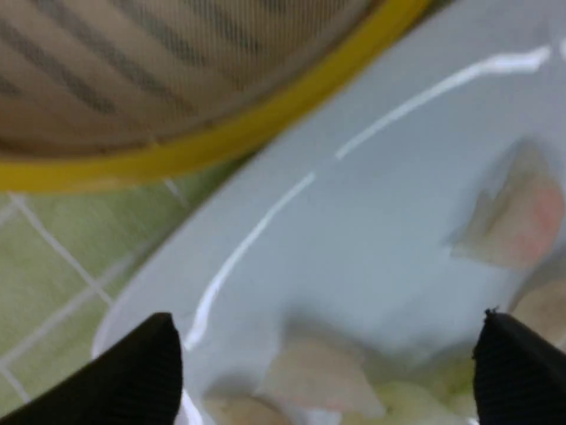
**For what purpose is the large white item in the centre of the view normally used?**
It appears to be a plate or shallow dish, which is normally used for holding or serving food.

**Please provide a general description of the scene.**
A smooth white dish holding several small, pale pieces, one of them with a pinkish patch, rests on a green surface marked with a grid of pale lines. Part of a round, woven-looking object with a yellow rim is visible at the upper left. The dark tips of a gripper appear at the lower edge, and the image is somewhat blurred.

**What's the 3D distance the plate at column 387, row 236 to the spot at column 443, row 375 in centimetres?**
6.1

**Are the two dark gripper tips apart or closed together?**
They are apart.

